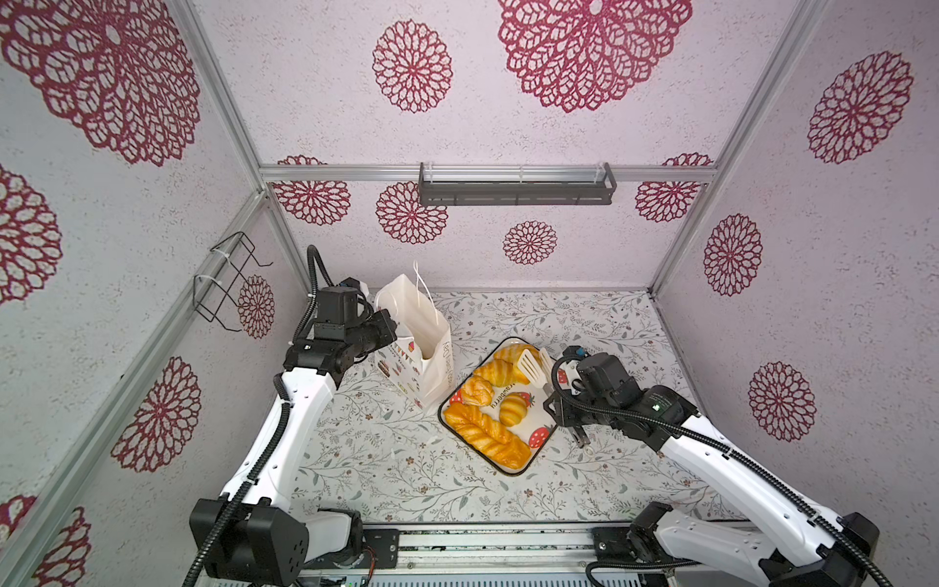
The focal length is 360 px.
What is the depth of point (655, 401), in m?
0.517
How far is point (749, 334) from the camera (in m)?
0.885
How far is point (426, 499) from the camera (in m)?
0.827
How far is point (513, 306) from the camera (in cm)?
120.6
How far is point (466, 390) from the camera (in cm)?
95.4
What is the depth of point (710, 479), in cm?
47.1
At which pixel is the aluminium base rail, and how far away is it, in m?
(393, 556), 0.745 m
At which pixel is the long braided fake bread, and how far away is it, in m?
(489, 437), 0.880 m
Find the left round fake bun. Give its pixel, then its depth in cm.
(478, 391), 95.1 cm
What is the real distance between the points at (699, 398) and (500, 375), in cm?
58.3
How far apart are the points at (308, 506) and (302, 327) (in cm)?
47.5
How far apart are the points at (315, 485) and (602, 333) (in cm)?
89.2
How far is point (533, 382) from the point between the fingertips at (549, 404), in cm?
5.6
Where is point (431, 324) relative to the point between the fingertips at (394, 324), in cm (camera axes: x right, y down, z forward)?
6.9, 0.0, 10.9
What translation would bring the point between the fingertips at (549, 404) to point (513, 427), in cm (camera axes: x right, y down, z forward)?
-5.8, 9.2, 15.5
